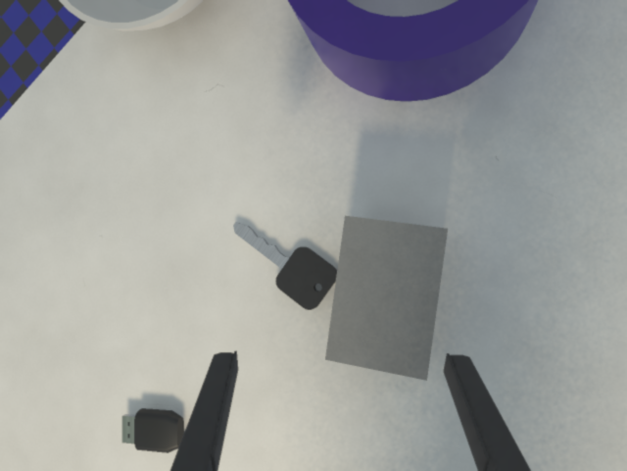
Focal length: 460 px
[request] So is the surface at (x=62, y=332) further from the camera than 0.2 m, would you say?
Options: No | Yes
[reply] Yes
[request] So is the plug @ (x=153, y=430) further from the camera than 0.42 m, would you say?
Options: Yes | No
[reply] No
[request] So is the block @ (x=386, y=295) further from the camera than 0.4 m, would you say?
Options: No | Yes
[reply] No
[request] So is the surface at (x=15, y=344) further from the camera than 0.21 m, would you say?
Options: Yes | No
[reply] Yes
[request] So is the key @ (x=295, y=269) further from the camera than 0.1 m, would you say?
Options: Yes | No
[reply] Yes
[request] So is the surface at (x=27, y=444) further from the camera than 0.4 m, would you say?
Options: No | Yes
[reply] No
